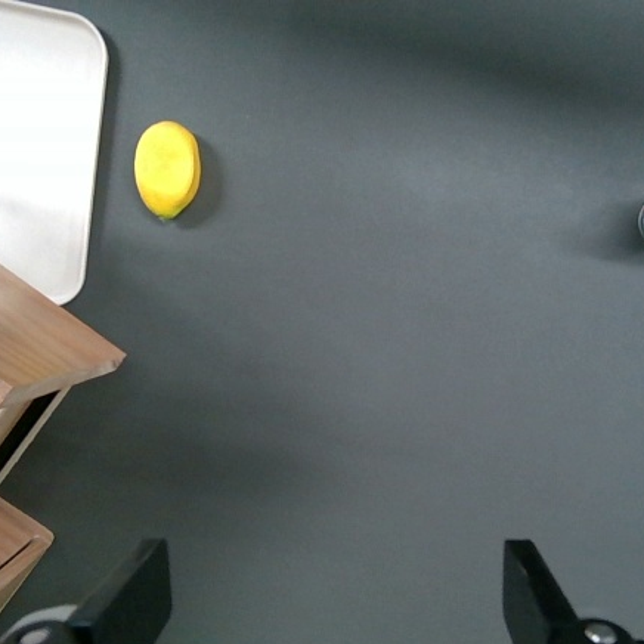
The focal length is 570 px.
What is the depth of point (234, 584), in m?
0.618
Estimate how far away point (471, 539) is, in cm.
61.8
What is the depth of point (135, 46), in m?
0.524
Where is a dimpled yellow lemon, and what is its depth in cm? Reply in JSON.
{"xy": [167, 148], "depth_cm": 50.3}
